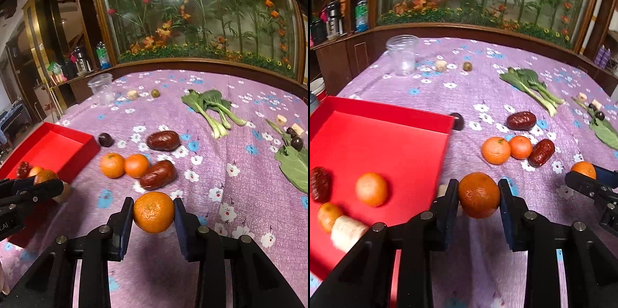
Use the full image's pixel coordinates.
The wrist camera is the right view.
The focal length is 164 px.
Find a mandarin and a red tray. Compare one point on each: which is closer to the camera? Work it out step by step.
Mandarin: pixel (478, 195), depth ≈ 9.8 cm
Red tray: pixel (386, 110), depth ≈ 20.5 cm
Compare the depths: 9.8 < 20.5
Answer: mandarin
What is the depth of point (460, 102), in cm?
28.9
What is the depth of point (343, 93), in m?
0.254
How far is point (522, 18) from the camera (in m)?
1.036
